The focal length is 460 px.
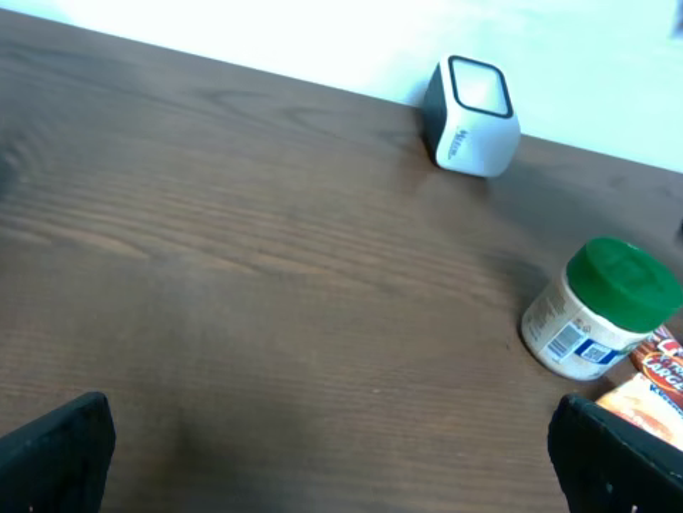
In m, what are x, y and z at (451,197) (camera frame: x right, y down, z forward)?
(0.112, -0.060, 0.473)

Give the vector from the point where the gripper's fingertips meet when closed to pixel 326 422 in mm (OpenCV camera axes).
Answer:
(-5, 57, 157)

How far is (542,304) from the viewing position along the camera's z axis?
32.7cm

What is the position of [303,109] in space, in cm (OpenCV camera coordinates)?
(-4.3, -16.7, 52.3)

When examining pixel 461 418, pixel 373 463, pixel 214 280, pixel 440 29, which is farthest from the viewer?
pixel 440 29

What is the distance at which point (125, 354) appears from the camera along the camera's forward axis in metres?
0.247

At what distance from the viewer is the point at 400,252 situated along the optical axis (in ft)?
1.251

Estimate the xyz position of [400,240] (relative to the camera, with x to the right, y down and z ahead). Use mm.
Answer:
(50, -14, 395)

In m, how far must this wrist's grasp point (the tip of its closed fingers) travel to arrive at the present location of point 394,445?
0.177

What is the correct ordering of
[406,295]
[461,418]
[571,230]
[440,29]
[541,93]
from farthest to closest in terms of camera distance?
[541,93] > [440,29] > [571,230] > [406,295] > [461,418]

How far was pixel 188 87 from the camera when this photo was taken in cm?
48.5

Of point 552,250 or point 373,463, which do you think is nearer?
point 373,463

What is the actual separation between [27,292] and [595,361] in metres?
0.354

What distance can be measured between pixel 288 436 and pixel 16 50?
46.1 cm

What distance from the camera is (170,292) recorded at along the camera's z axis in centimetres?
28.5

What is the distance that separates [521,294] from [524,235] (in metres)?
0.093

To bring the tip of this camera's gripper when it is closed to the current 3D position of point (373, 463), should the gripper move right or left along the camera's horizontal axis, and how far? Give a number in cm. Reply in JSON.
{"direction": "right", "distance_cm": 2.1}

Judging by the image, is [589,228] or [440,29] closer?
[589,228]

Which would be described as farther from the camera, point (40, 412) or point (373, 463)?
point (373, 463)

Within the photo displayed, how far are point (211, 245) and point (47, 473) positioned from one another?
256mm

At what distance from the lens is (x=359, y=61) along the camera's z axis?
58.0 centimetres

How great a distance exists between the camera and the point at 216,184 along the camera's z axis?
1.242 ft

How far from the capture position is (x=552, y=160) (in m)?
0.623

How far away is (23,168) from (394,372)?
30.0cm

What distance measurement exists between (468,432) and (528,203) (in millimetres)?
316

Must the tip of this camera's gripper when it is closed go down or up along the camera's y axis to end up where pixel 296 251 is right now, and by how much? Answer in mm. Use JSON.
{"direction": "up", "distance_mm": 38}

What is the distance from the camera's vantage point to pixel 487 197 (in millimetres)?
494
